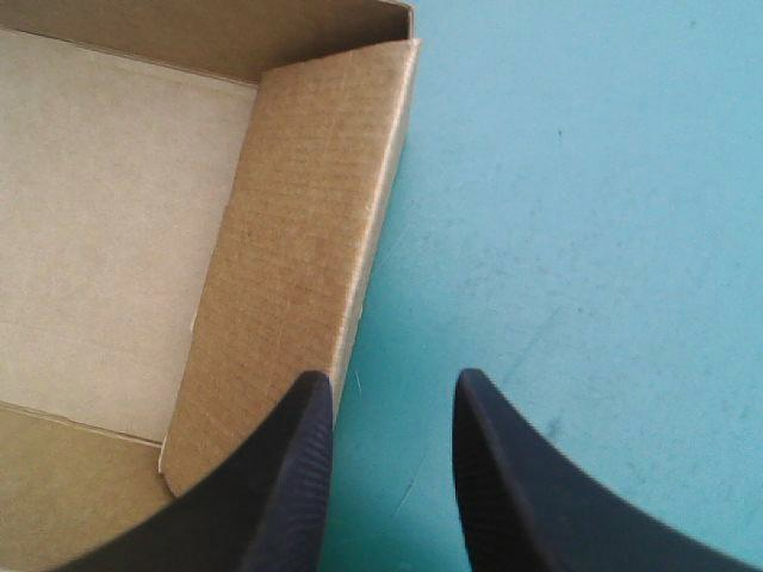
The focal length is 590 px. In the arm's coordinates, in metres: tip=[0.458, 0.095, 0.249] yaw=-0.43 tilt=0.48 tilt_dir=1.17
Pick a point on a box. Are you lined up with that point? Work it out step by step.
Box: at (199, 151)
Where the gripper would land: (385, 361)
Error right in the image ≈ -0.092 m
Error up in the image ≈ 0.101 m
Image right, in the arm's axes = (cos(yaw), sin(yaw)) = (cos(-0.43), sin(-0.43)) = (0.909, -0.417)
Image up, in the arm's axes = (-sin(yaw), cos(yaw)) = (0.417, 0.909)
Move = error right * image right + error up * image up = -0.092 * (0.909, -0.417) + 0.101 * (0.417, 0.909) = (-0.042, 0.130) m
New position = tip + move = (0.458, 0.095) + (-0.042, 0.130) = (0.416, 0.225) m
Length of the move = sqrt((-0.042)^2 + 0.130^2) = 0.137 m
Lined up (within 0.02 m)? 0.137 >= 0.02, so no
